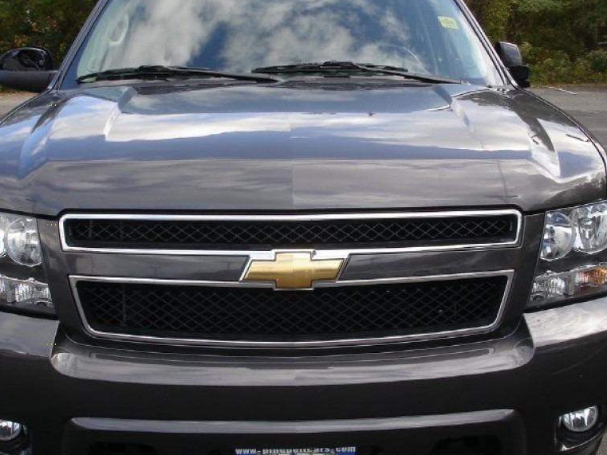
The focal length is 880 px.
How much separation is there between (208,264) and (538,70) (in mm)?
33787

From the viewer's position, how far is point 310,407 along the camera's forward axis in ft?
7.35

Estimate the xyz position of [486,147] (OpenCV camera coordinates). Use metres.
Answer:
(0.53, -0.23, 2.57)

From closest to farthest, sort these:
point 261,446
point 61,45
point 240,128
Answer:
point 261,446
point 240,128
point 61,45

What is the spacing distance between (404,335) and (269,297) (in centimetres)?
38

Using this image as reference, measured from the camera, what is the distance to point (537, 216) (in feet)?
8.00

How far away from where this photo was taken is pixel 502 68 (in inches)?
149

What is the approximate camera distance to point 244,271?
230 centimetres

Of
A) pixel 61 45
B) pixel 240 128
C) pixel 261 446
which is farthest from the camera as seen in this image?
pixel 61 45

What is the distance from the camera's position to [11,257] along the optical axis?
2.46 meters

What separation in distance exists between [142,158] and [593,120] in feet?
58.8

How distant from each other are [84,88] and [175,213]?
1367 mm

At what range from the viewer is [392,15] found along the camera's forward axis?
3.93 meters

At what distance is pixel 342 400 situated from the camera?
225 cm

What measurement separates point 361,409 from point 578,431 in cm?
72

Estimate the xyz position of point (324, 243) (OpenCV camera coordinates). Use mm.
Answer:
(55, 42, 2326)

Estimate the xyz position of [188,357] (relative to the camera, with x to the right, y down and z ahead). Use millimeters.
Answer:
(-306, 346, 2333)

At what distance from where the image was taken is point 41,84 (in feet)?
13.9

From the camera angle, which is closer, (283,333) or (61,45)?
(283,333)

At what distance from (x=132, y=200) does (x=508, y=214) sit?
101cm

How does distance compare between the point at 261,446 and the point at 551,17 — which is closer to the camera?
the point at 261,446

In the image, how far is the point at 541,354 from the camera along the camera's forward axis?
7.76 ft

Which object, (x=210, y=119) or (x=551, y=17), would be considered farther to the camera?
(x=551, y=17)
